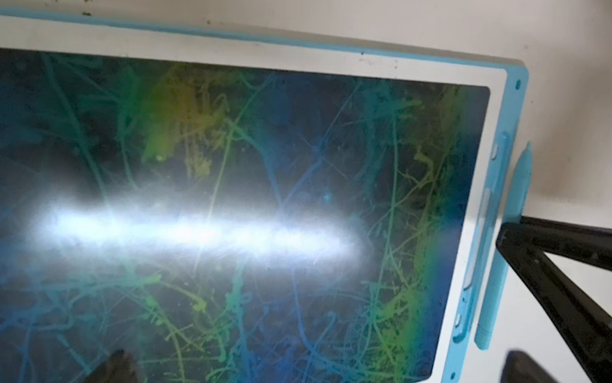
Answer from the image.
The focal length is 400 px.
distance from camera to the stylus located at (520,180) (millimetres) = 224
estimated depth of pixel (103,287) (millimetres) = 163
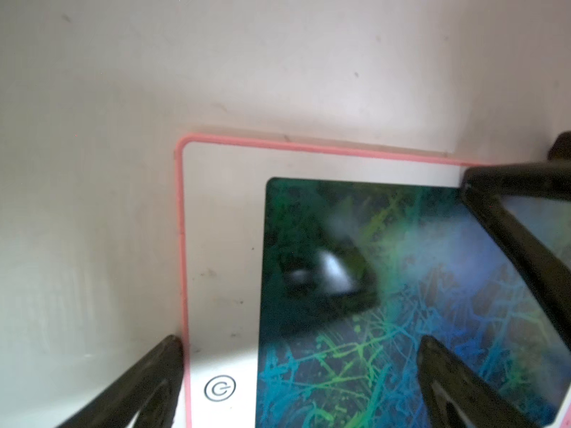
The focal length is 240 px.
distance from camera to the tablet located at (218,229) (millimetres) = 82
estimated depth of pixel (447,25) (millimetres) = 82
